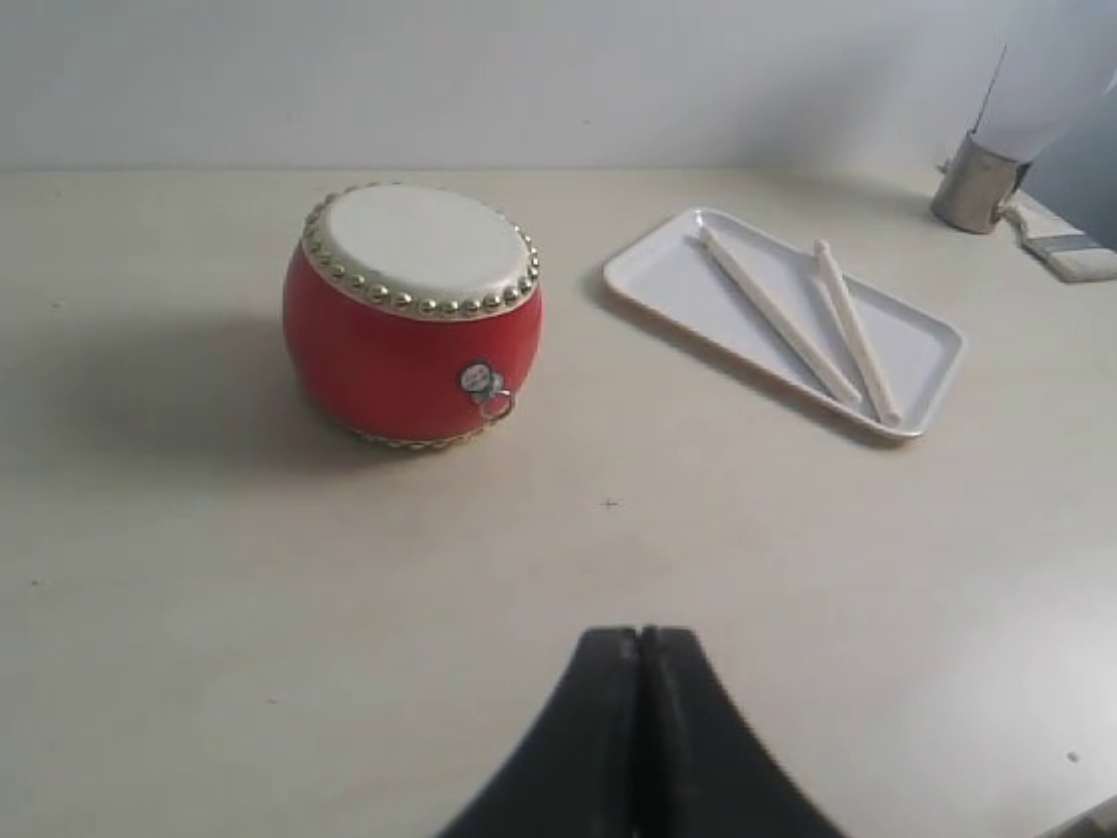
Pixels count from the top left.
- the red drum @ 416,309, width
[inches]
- about 5.1 inches
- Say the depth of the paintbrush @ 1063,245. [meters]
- about 0.964 meters
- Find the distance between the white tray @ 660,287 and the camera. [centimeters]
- about 73.4 centimeters
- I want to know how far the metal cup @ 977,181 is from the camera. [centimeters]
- about 91.7 centimeters
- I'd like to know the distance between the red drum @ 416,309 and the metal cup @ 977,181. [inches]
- about 25.1 inches
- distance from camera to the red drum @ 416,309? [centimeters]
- about 46.8 centimeters
